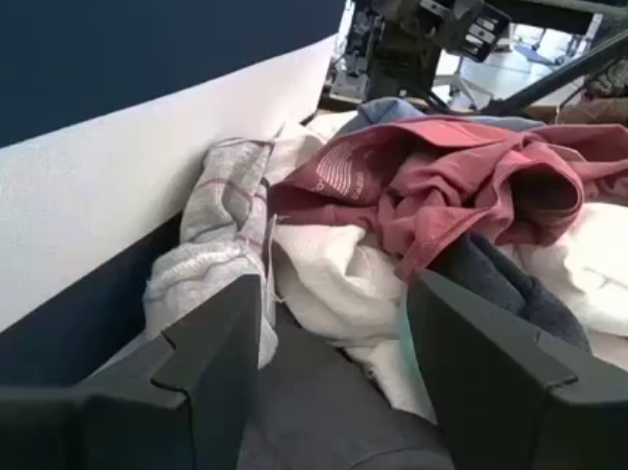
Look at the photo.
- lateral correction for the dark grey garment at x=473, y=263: right by 6 cm
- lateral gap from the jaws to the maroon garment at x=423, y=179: right by 5 cm
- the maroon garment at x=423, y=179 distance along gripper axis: 12 cm
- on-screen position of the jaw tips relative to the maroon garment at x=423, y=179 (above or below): below
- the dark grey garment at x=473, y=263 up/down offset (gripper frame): down by 3 cm
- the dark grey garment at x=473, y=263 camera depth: 18 cm
